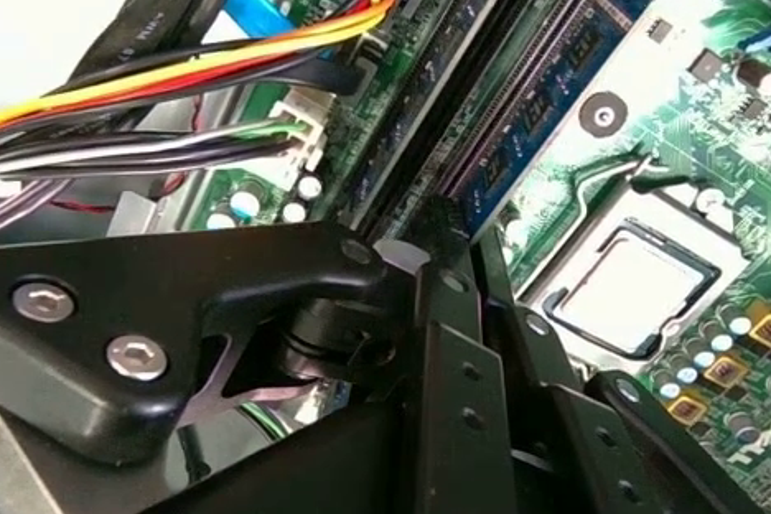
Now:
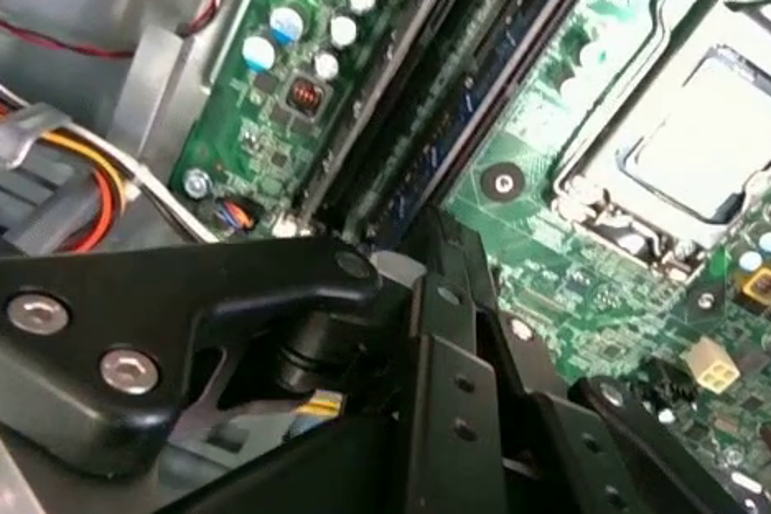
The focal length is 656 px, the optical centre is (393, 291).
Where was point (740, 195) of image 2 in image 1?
[658, 336]
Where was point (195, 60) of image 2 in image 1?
[167, 215]
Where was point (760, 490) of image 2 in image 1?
out of view
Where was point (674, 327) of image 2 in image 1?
hidden
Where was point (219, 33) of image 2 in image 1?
[188, 195]
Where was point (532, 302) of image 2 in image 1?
hidden
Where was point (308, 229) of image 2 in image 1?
hidden
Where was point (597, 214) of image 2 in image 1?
hidden
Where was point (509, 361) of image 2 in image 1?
on the gripper
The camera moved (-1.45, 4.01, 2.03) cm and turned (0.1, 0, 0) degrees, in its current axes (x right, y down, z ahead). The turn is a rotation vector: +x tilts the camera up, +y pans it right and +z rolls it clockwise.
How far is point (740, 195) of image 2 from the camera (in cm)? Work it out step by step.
Same point in image 1: (658, 336)
Lens distortion: small
Without the rotation = (658, 336) rotated by (-0.1, 0, 0) degrees = (658, 337)
Parallax in y = 337 - 195 = 142 px
Pixels from centre = 337 - 291 = 46 px
Depth = (focal length * move down - pixels from centre * move ahead) / parallax = (656 * 4.01 - 46 * 2.03) / 142 = (2630.56 - 93.38) / 142 = 2537.18 / 142 = 17.9 cm
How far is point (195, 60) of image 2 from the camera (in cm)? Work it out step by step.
Same point in image 1: (167, 215)
Lens distortion: small
Without the rotation = (167, 215) rotated by (-0.1, 0, 0) degrees = (167, 216)
Parallax in y = 216 - 60 = 156 px
Pixels from centre = 216 - 291 = -75 px
Depth = (focal length * move down - pixels from centre * move ahead) / parallax = (656 * 4.01 - (-75) * 2.03) / 156 = (2630.56 - (-152.25)) / 156 = 2782.81 / 156 = 17.8 cm
